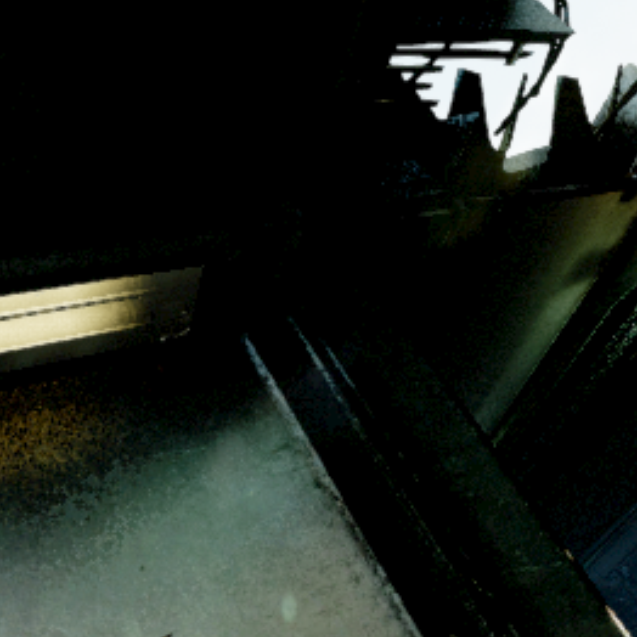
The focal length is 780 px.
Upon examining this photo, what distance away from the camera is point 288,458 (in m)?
1.88

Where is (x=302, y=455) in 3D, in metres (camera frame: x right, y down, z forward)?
(-0.03, 0.33, 1.90)

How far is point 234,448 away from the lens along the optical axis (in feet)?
6.11

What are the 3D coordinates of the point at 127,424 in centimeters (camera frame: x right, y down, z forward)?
(-43, 24, 184)

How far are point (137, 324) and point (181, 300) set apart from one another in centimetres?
12

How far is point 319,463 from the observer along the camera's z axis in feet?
6.21

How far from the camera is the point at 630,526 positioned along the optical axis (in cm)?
1163

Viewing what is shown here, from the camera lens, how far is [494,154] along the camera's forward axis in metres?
3.21

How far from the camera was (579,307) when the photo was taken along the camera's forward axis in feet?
14.8

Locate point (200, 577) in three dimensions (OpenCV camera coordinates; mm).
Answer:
(-231, 525, 1629)

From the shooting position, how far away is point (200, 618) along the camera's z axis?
1.57 metres

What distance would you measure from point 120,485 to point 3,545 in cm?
25

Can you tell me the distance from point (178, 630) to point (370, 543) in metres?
0.46

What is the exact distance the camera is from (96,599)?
155 cm

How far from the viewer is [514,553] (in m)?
1.85
